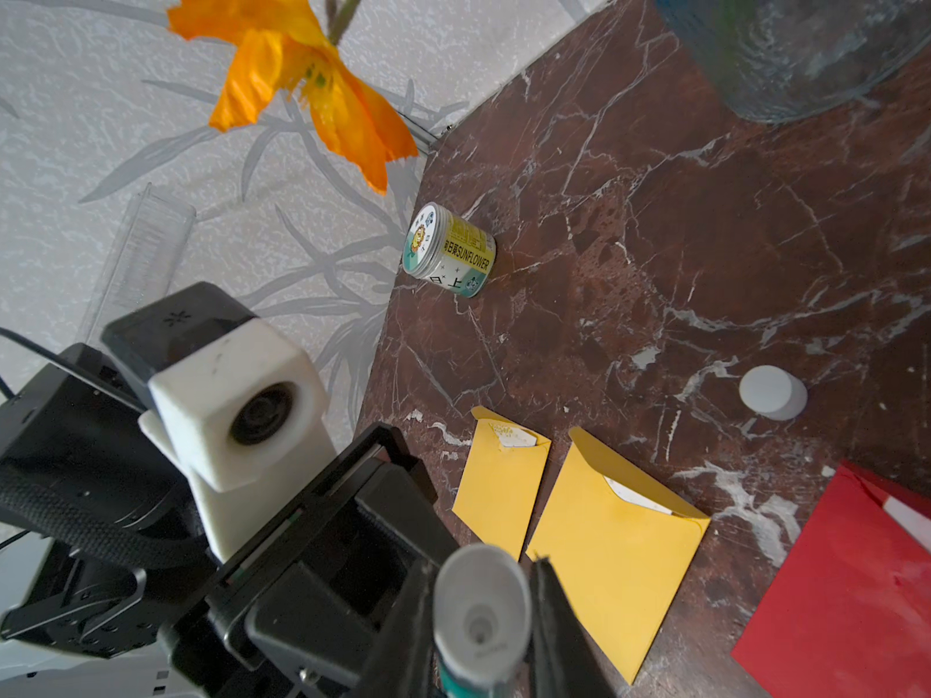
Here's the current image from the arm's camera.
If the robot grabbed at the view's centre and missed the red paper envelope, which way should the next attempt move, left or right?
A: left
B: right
B
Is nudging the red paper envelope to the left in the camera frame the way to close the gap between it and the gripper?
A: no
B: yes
B
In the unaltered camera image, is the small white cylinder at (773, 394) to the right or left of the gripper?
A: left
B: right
B
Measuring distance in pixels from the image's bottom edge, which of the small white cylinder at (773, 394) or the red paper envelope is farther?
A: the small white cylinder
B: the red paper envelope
A
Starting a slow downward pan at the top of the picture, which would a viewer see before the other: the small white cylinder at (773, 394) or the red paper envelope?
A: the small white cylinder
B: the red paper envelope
A
